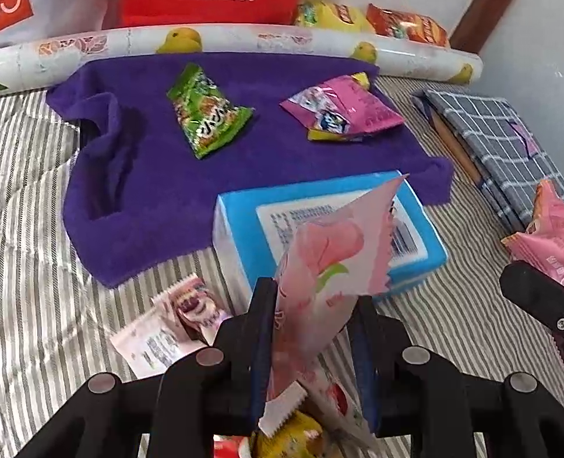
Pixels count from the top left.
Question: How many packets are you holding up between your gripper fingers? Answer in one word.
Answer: One

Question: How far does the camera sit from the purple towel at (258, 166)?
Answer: around 32.3 centimetres

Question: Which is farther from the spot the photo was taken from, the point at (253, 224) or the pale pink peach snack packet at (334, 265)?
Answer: the point at (253, 224)

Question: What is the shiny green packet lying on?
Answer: The green packet is lying on a purple towel.

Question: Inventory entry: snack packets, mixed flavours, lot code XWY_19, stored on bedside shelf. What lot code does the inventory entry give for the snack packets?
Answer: The lot code for the snack packets is XWY_19.

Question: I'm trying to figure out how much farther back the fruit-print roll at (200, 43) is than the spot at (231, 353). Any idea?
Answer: around 26.3 centimetres

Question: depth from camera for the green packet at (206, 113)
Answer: around 30.1 centimetres

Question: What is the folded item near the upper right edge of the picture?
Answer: A checkered grey cloth

